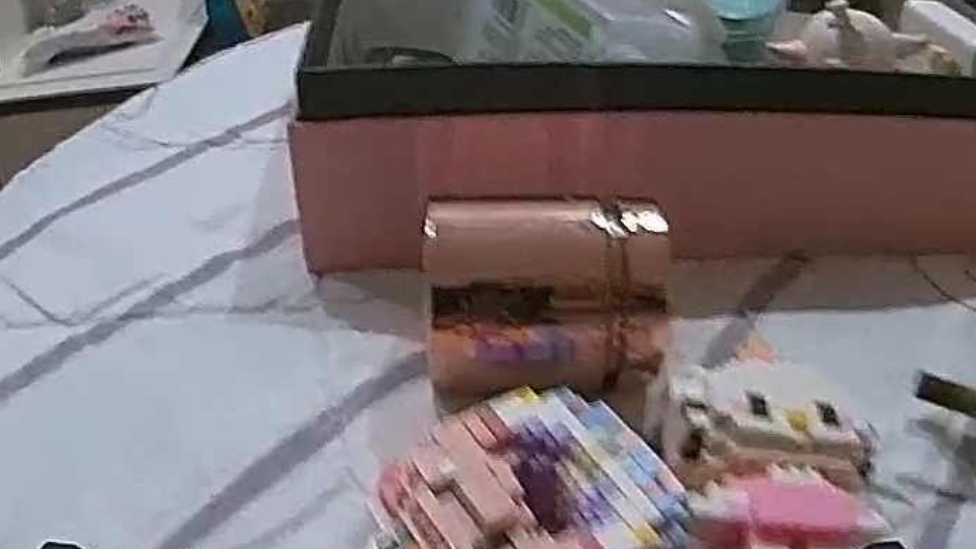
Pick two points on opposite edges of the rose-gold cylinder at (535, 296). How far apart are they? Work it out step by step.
Physical size ≈ 4.9 cm
Opposite edges: (430, 298), (665, 295)
Size in pixels = √((665 - 430)² + (298 - 295)²) = 235 px
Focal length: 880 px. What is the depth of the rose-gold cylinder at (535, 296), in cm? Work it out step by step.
Depth = focal length · physical size / size in pixels = 880 · 4.9 / 235 = 18.3 cm
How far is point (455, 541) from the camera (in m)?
0.142
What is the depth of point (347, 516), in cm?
16.9
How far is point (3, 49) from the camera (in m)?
1.093
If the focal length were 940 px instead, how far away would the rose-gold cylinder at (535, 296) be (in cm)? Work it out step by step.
Depth = focal length · physical size / size in pixels = 940 · 4.9 / 235 = 19.6 cm
